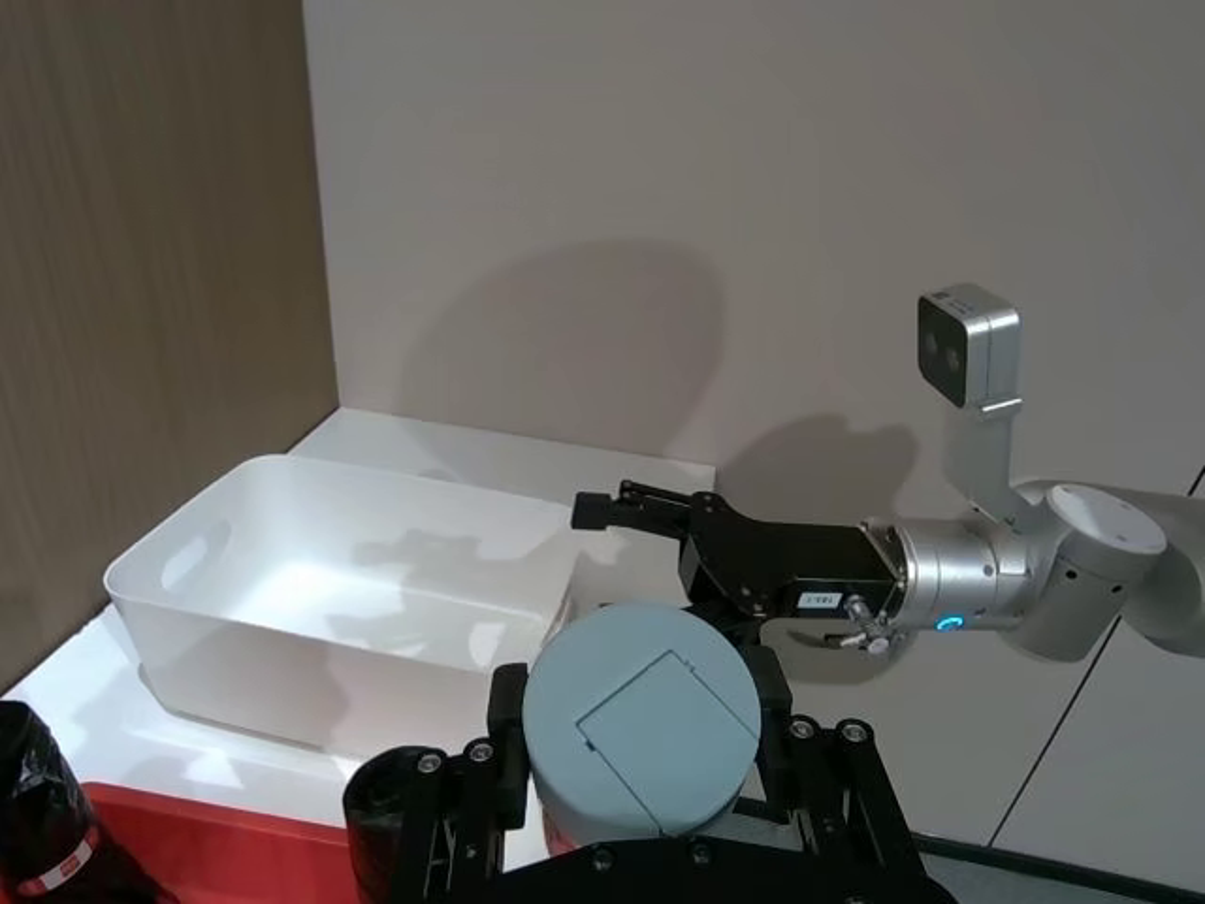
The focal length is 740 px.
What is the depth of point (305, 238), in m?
0.846
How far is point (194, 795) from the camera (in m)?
0.481
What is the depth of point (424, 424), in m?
0.949
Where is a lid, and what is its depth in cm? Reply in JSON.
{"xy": [641, 726], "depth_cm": 15.6}
